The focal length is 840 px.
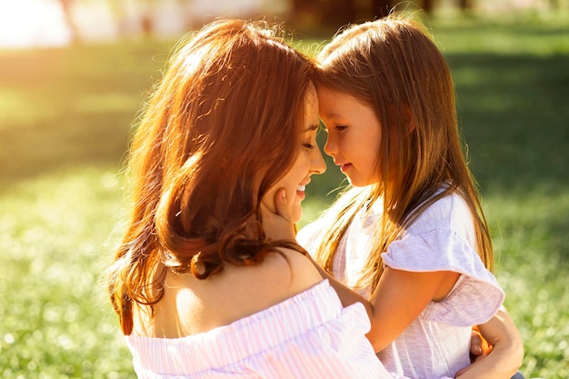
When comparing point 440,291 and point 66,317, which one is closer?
point 440,291

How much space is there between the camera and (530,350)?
419 cm

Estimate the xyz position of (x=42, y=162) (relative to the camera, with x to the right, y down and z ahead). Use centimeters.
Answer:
(-301, -34, 1049)

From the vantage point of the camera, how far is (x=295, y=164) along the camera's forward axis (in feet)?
7.47

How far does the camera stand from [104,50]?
18.8 metres

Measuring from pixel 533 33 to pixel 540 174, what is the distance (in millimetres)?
11854

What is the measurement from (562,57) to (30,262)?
1170 cm

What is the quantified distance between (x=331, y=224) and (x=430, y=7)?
2551 cm

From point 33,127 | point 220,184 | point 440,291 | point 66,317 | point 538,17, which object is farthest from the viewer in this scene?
point 538,17

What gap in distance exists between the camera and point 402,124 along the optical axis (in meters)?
2.62

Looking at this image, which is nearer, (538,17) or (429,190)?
(429,190)

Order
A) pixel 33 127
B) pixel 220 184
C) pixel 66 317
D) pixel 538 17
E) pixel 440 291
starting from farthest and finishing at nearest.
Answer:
pixel 538 17 → pixel 33 127 → pixel 66 317 → pixel 440 291 → pixel 220 184

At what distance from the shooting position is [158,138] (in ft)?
7.87

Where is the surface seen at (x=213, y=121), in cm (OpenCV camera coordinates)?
(-18, -18, 218)

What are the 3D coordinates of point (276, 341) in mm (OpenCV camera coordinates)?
(-19, 365, 2031)

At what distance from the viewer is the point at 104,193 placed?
8.66 meters

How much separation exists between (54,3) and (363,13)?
9.29 m

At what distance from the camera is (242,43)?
2.28 metres

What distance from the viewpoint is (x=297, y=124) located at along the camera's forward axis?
7.34 feet

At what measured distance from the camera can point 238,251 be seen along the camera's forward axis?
2043mm

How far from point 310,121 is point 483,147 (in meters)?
7.75

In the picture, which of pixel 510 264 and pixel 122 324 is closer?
pixel 122 324

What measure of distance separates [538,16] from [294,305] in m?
23.5
